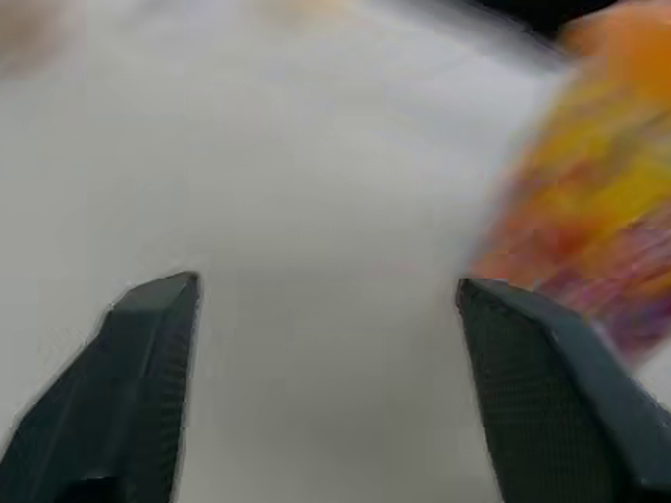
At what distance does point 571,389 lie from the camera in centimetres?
7.0

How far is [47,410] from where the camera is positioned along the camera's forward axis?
0.064 m

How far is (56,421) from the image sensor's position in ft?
0.205

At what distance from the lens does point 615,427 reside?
65 mm

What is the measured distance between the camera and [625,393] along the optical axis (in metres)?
0.069

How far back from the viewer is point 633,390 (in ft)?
0.231

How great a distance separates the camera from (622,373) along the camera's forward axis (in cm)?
7.3

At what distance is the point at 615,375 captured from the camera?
72mm
